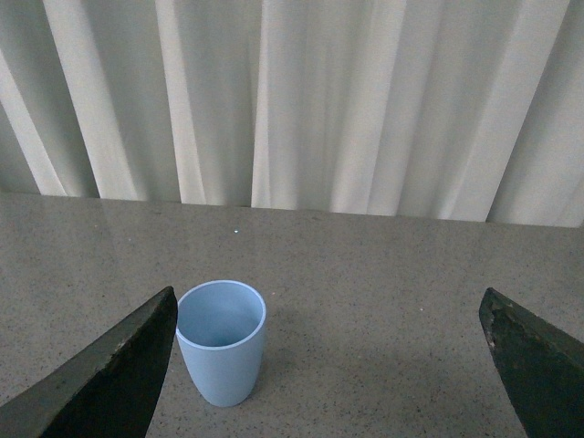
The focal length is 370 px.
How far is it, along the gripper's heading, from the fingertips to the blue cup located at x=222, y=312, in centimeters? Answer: ~18.9 centimeters
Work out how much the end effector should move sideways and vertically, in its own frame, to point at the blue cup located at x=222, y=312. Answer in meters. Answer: 0.077 meters left and 0.185 meters down
